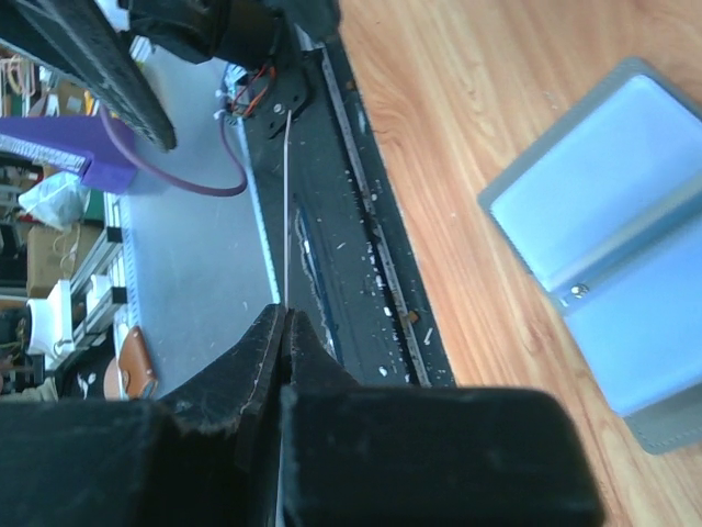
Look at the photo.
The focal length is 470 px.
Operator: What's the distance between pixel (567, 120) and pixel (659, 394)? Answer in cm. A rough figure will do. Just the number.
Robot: 14
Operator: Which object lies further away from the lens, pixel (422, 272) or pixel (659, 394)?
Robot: pixel (422, 272)
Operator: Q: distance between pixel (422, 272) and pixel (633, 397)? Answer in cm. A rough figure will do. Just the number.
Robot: 15
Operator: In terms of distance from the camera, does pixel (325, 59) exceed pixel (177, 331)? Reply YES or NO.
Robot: NO
